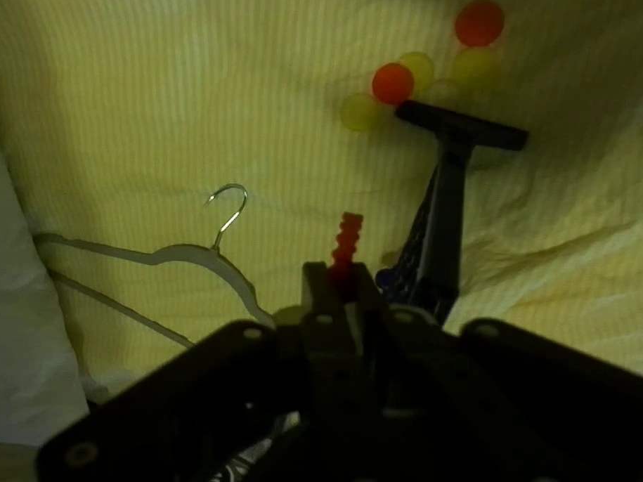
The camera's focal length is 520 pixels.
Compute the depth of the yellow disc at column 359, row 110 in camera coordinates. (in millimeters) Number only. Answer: 423
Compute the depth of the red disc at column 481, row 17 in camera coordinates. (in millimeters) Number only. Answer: 363
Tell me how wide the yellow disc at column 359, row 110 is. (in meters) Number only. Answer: 0.032
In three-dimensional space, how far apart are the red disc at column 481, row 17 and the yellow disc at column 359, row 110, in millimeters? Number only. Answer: 107
